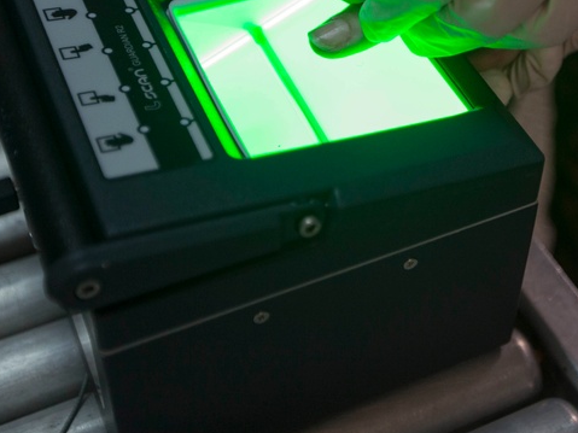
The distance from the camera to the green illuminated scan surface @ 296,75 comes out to 34.2 centimetres.
